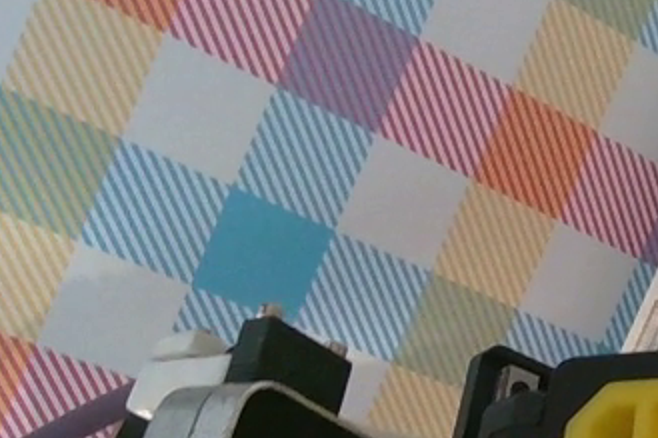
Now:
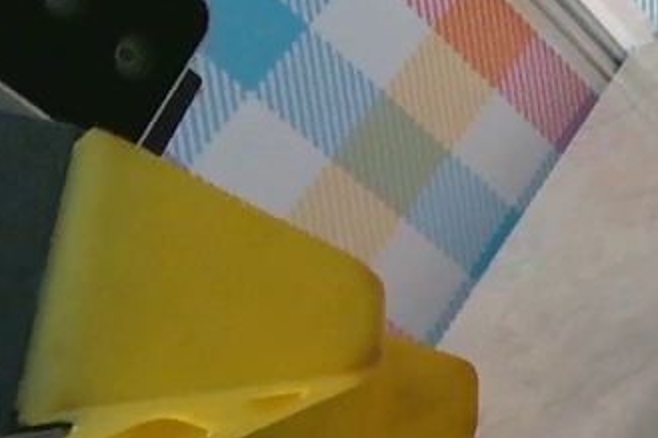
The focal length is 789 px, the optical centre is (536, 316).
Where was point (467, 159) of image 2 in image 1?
out of view
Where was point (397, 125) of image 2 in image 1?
out of view
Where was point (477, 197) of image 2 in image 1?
out of view
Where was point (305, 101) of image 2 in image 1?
out of view
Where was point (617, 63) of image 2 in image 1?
out of view
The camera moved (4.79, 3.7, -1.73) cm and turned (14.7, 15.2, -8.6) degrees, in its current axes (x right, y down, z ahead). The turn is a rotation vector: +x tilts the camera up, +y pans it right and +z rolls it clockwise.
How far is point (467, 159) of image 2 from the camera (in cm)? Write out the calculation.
Same point in image 1: out of view, so can't triangulate
Estimated depth ≈ 79.2 cm
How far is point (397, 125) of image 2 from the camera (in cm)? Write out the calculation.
Same point in image 1: out of view, so can't triangulate
Estimated depth ≈ 75.6 cm
